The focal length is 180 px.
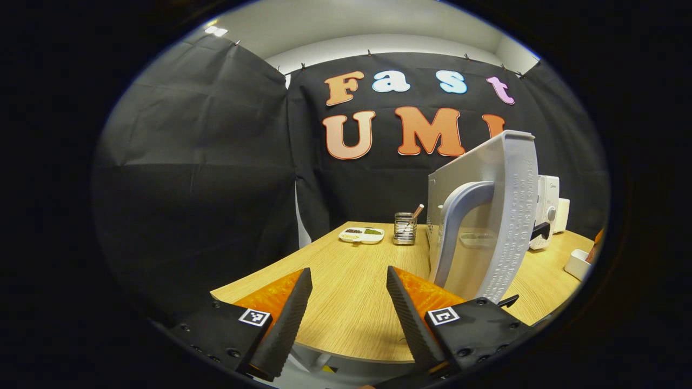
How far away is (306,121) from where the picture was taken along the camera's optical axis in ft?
3.399

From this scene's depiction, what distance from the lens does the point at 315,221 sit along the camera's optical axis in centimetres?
111.2

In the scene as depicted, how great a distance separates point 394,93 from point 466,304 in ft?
3.600

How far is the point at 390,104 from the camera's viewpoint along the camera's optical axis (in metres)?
0.834

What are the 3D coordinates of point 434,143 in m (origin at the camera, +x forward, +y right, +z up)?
(0.791, 0.473, 0.322)

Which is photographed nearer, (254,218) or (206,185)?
(206,185)

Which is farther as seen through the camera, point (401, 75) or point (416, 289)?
point (401, 75)

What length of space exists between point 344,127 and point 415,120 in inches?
16.08

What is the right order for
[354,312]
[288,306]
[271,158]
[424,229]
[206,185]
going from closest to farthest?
[288,306], [354,312], [206,185], [424,229], [271,158]

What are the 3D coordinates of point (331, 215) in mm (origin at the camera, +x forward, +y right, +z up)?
(1127, -93, -142)

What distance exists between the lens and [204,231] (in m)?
0.505

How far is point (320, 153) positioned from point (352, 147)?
0.711ft

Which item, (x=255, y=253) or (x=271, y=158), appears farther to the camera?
(x=271, y=158)

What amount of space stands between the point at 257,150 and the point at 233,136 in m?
0.159

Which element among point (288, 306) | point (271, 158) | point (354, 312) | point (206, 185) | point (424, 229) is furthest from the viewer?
point (271, 158)

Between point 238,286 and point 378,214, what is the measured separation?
833 mm

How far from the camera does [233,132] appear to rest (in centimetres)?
63.2

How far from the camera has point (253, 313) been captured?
0.200 ft

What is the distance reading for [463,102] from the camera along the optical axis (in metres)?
0.680

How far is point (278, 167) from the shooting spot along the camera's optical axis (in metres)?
0.914

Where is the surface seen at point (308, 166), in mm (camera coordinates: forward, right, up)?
(1072, -231, 219)

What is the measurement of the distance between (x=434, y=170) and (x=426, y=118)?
13.10 inches

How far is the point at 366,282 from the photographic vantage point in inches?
12.32
